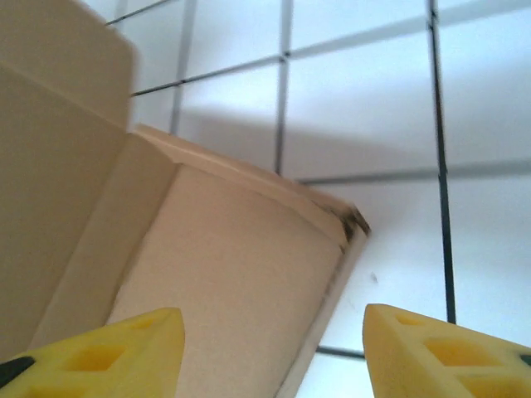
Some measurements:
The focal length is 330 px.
Moving forward 30 cm along where it's aimed, does the hand stay short of the cardboard near (144,215)?
[A] Yes
[B] No
[B] No
In order to align with the cardboard near (144,215), should the arm translate left or right?
[A] right
[B] left
[B] left
